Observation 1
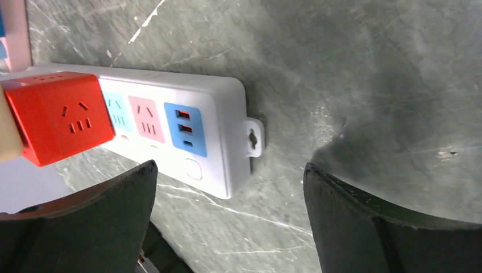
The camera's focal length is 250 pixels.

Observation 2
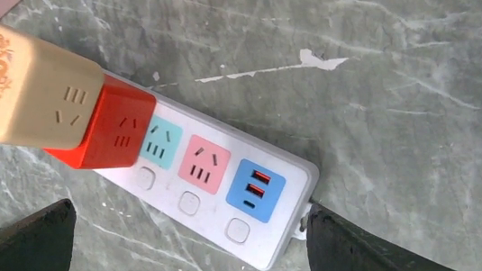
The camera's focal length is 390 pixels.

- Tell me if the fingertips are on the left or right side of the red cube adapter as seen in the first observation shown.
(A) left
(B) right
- B
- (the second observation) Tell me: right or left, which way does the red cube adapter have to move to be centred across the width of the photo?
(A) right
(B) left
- A
